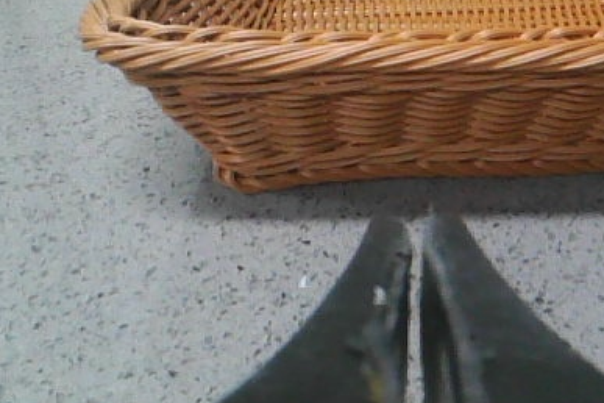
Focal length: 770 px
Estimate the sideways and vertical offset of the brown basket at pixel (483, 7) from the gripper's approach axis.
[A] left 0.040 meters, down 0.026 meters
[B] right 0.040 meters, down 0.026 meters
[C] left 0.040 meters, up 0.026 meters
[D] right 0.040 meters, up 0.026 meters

[B]

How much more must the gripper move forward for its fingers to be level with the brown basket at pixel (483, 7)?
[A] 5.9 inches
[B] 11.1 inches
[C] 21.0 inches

[B]

